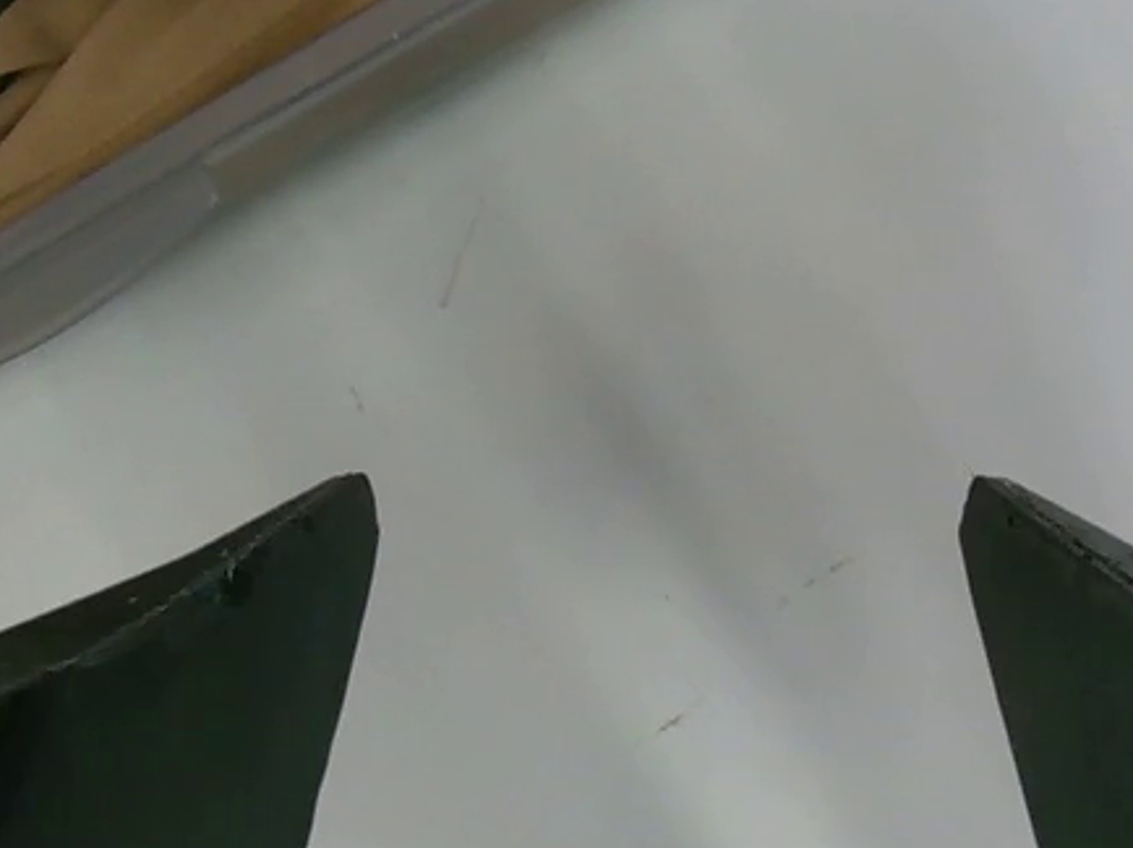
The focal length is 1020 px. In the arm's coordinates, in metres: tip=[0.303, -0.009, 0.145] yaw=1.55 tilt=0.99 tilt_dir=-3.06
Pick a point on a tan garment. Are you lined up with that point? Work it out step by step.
Tan garment: at (97, 61)
Spot straight below the gripper: (750, 474)
Error right in the picture ≈ -0.150 m
Error up in the picture ≈ 0.101 m
Picture right, in the arm's axes = (cos(yaw), sin(yaw)) = (cos(1.55), sin(1.55)) = (0.021, 1.000)
Picture up, in the arm's axes = (-sin(yaw), cos(yaw)) = (-1.000, 0.021)
Move = error right * picture right + error up * picture up = -0.150 * (0.021, 1.000) + 0.101 * (-1.000, 0.021) = (-0.104, -0.148) m
New position = tip + move = (0.303, -0.009) + (-0.104, -0.148) = (0.199, -0.157) m
Distance to move = sqrt((-0.104)^2 + (-0.148)^2) = 0.181 m
Lined up (within 0.02 m)? 0.181 >= 0.02, so no
